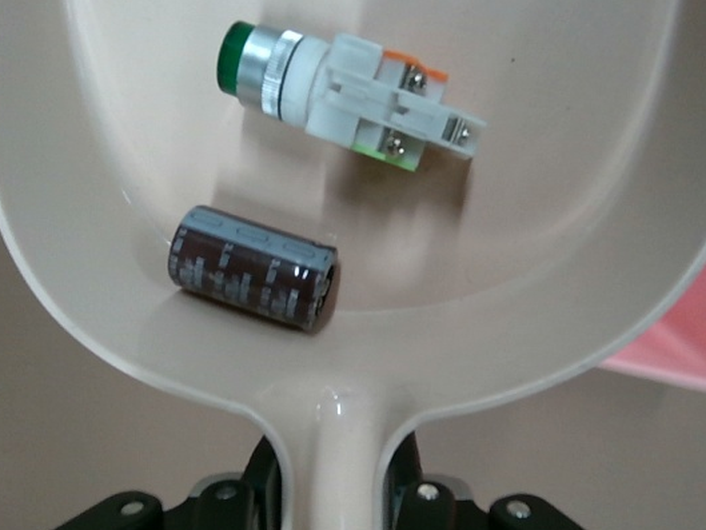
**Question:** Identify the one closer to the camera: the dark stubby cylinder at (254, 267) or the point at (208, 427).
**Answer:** dark stubby cylinder at (254, 267)

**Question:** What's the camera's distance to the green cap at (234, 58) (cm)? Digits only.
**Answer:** 19

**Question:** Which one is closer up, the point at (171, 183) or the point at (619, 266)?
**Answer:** point at (619, 266)

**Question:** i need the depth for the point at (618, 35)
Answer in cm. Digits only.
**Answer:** 18

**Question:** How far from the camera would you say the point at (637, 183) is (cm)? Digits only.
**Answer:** 18

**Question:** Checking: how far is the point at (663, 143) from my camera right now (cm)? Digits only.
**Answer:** 18

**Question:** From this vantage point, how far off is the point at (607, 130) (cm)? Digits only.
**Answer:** 19

